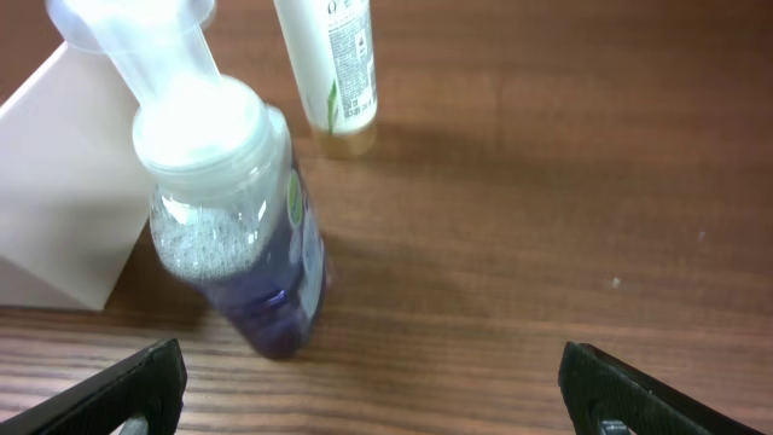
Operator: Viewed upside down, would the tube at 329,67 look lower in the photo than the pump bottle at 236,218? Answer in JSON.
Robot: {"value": "yes"}
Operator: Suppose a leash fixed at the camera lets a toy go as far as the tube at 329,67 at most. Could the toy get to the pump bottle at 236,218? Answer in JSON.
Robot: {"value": "yes"}
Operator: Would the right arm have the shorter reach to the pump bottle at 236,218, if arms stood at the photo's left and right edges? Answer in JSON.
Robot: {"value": "no"}
